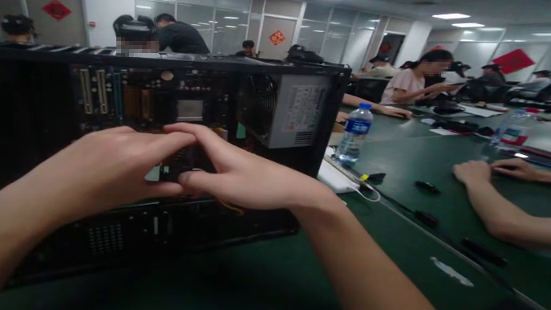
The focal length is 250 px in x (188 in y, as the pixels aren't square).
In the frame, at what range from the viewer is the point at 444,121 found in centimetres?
150.8

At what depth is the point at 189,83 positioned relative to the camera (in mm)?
372

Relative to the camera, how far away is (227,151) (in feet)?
0.750

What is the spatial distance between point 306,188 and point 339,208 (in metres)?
0.039

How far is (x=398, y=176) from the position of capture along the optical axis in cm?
81.8

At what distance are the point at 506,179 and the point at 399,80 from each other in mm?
1587

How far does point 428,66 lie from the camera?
204.1 cm

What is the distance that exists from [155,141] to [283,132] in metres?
0.185

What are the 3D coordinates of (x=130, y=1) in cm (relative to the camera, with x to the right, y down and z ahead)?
(-274.2, -385.8, 376.4)

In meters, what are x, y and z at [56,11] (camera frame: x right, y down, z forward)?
(-4.197, -3.579, 3.610)

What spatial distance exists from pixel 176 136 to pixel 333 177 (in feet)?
1.613

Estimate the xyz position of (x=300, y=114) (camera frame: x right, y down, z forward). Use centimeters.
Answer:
(3.3, -7.3, 34.0)

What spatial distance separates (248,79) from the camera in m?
0.388

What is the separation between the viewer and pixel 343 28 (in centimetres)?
681.5

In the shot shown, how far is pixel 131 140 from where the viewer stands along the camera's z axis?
0.191m

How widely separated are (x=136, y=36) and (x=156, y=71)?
770 mm

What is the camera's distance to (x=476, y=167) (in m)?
0.816
